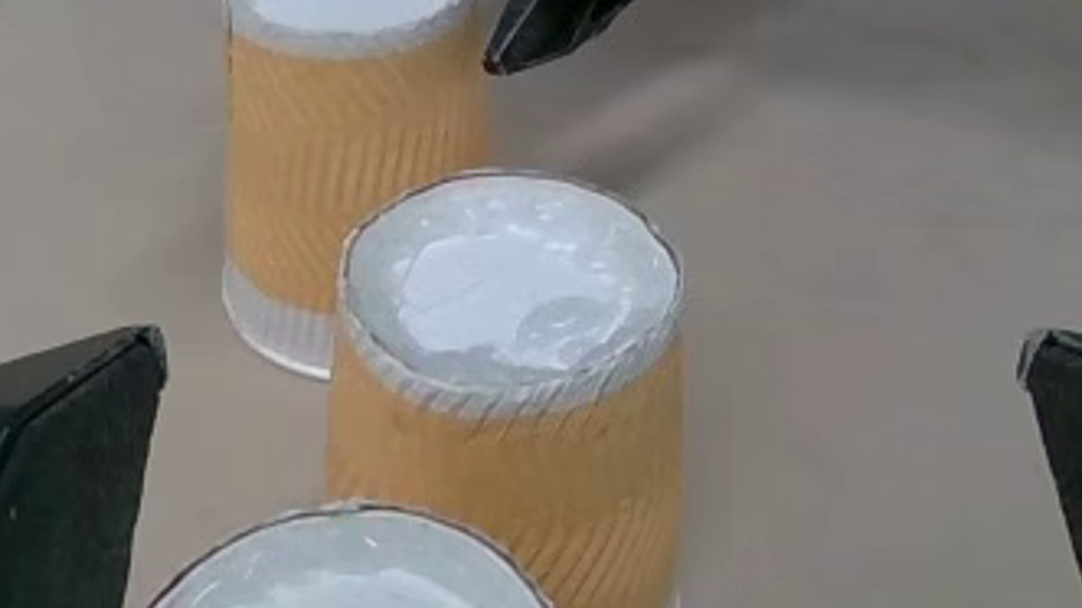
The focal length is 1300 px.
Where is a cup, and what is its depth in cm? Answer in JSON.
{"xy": [357, 34], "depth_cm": 25.9}
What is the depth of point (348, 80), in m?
0.263
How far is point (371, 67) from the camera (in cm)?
26.3
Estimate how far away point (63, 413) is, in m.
0.082
